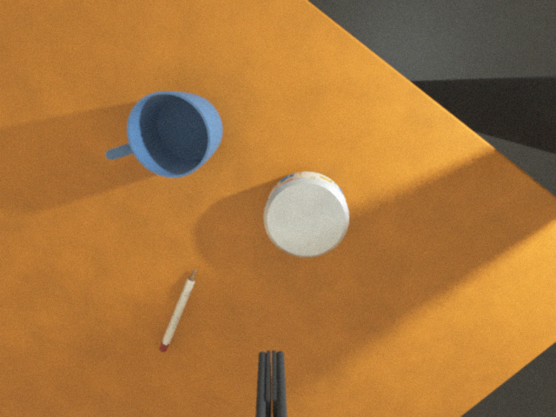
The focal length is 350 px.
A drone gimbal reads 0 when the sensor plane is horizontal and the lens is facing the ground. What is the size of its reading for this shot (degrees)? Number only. 20
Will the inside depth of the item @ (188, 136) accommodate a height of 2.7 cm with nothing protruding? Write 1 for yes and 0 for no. 1
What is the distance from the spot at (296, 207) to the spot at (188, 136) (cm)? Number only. 13.3
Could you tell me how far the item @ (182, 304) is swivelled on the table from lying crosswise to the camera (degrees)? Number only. 66
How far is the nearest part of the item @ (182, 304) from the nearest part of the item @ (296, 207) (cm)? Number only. 10.4
